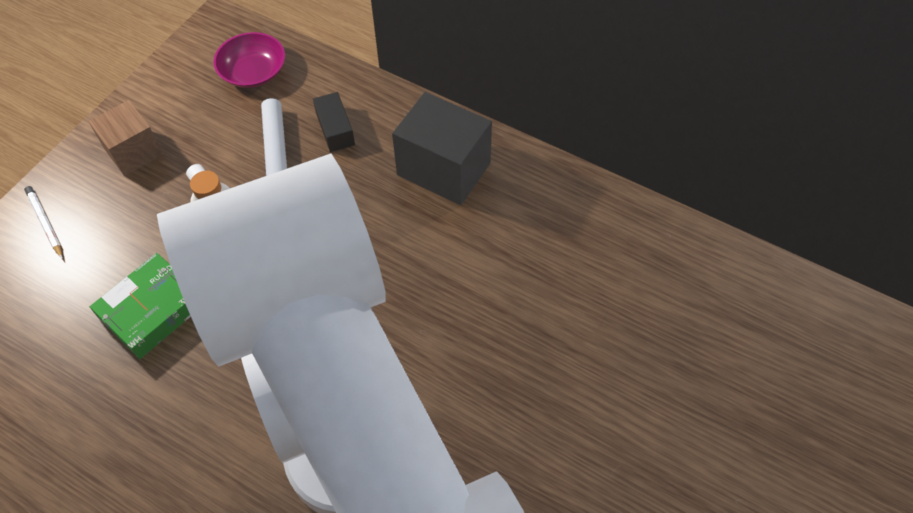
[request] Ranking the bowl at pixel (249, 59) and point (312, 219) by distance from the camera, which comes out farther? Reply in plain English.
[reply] The bowl at pixel (249, 59).
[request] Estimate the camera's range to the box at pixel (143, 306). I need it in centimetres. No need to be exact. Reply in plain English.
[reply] The depth is 92 centimeters.
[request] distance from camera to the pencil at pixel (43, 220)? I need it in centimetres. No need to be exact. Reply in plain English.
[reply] It's about 100 centimeters away.
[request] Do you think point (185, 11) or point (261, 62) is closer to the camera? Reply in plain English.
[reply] It looks like point (261, 62) is nearer.
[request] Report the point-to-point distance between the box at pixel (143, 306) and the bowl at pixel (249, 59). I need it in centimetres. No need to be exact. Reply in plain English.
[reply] Approximately 38 centimeters.
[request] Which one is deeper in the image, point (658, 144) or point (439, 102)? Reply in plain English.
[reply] That would be point (658, 144).
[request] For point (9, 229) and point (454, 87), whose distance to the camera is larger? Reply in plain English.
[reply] My answer is point (454, 87).
